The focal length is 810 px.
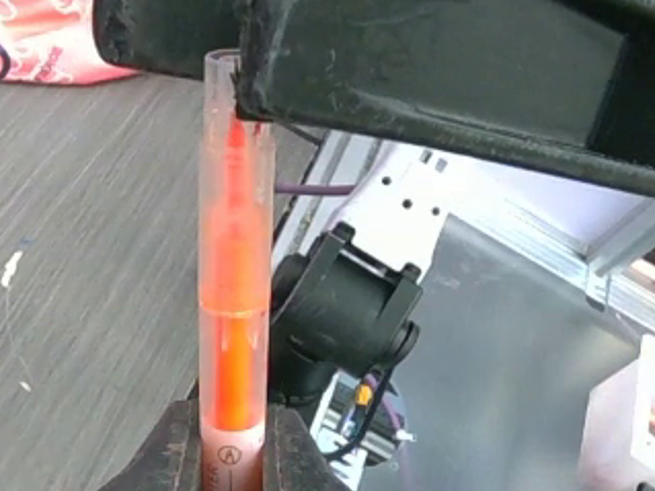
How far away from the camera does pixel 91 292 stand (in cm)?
56.0

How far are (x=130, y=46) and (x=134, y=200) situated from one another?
21.50 inches

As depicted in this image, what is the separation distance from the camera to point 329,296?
474mm

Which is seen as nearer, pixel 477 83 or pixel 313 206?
pixel 477 83

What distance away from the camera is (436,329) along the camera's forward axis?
68.4 centimetres

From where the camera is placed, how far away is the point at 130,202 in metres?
0.625

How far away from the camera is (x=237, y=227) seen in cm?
10.1

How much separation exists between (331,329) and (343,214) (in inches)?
2.68

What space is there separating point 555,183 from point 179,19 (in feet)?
2.389

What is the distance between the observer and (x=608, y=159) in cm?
12.3

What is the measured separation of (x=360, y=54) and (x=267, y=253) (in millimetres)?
30

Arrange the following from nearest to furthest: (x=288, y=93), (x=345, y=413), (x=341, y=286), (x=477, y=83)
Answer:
(x=288, y=93) < (x=477, y=83) < (x=341, y=286) < (x=345, y=413)

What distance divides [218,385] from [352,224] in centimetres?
37.3

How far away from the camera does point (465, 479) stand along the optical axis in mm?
607

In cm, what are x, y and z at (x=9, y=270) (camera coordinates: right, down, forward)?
(-22.2, 1.6, 54.2)

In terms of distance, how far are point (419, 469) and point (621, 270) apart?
1.156 ft

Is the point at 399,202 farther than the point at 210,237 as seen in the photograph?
Yes

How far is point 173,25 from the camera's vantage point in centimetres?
10.1

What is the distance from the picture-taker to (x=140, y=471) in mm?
103

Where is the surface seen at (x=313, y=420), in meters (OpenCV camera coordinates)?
(-0.011, 0.126, 0.577)

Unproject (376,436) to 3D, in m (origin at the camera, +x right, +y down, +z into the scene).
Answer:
(0.036, 0.141, 0.591)

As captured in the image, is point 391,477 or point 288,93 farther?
point 391,477

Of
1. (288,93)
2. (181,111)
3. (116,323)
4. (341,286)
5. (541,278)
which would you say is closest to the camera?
(288,93)
